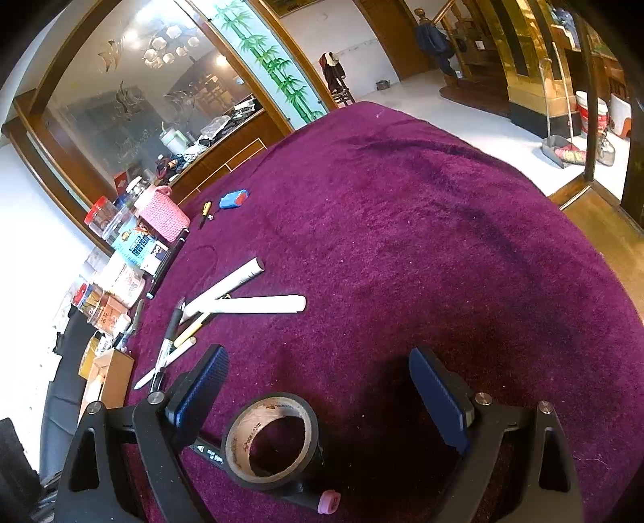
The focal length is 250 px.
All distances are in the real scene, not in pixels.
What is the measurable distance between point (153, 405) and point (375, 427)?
0.333 ft

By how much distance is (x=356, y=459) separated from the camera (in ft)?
0.326

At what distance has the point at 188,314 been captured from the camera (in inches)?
10.11

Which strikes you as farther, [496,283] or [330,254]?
[330,254]

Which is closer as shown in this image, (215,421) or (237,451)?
(237,451)

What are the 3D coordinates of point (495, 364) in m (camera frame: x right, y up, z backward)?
(0.086, -0.042, -0.092)

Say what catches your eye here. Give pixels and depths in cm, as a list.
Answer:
- black tape roll (274, 439): 12.8 cm

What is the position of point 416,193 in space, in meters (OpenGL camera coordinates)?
(0.086, 0.073, -0.195)

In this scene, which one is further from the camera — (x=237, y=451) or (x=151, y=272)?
(x=151, y=272)

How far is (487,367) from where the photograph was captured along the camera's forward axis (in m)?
0.094

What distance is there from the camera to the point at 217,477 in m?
0.122

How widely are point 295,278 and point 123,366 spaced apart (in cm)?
29.4

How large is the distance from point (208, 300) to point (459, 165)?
0.277 m

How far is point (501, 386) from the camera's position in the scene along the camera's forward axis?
0.275ft

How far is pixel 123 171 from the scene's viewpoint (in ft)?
3.529

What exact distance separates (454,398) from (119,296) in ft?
1.975

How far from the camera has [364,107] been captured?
43.9 centimetres

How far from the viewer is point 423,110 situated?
206.0 cm
